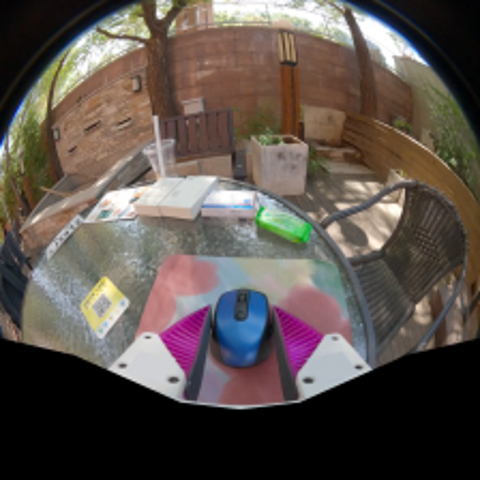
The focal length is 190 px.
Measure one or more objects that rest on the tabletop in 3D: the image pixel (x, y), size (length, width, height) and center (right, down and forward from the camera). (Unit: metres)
green plastic package: [281, 223], [0.091, 0.040, 0.020], [0.070, -0.021, 0.294] m

